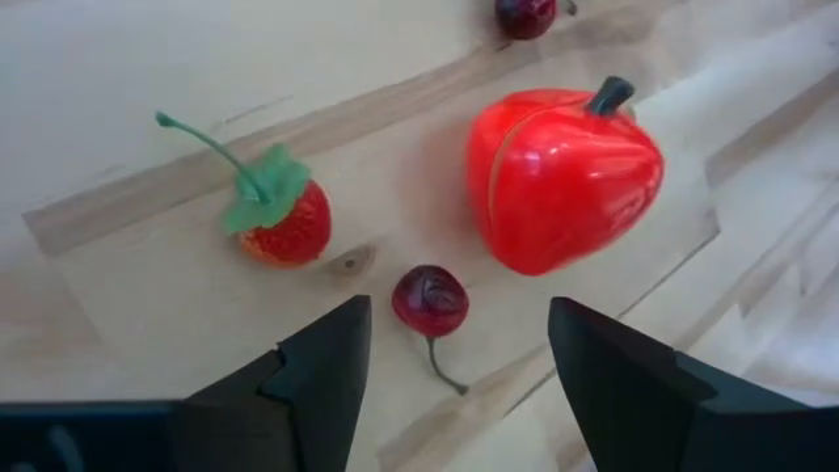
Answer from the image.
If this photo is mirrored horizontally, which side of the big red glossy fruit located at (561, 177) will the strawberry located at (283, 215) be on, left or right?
right
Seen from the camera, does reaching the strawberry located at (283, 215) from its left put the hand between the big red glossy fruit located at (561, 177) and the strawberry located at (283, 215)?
no
